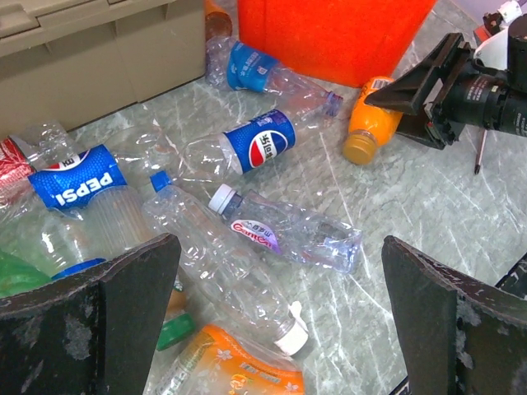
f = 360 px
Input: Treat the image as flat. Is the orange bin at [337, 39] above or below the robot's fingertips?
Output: Above.
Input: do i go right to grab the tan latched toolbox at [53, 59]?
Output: No.
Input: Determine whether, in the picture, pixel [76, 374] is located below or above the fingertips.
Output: Below.
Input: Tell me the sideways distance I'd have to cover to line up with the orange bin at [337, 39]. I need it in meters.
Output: right: 0.060
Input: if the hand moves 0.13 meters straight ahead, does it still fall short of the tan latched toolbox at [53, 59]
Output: Yes.
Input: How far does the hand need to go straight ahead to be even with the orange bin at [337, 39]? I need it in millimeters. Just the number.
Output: 381
